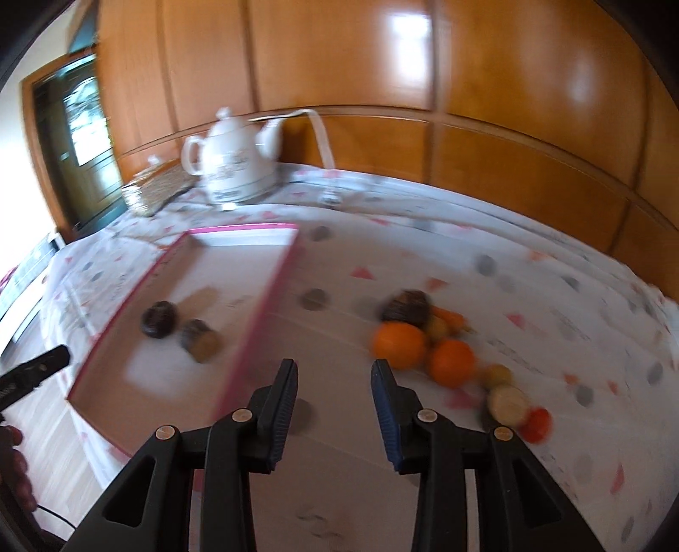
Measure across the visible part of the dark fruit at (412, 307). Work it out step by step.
Actual size ≈ 4.1 cm
Edge pixels: (385, 302), (431, 312)
Size in the image = √((431 − 385)² + (312 − 302)²) = 47 px
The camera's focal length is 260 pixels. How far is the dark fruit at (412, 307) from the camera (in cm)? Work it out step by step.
Depth = focal length × actual size ÷ size in the image = 260 × 4.1 ÷ 47 = 22.7 cm
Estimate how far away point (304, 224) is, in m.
0.35
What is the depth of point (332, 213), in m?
0.34
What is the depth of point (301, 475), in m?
0.14
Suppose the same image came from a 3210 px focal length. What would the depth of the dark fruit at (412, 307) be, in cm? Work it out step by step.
Depth = focal length × actual size ÷ size in the image = 3210 × 4.1 ÷ 47 = 280.0 cm
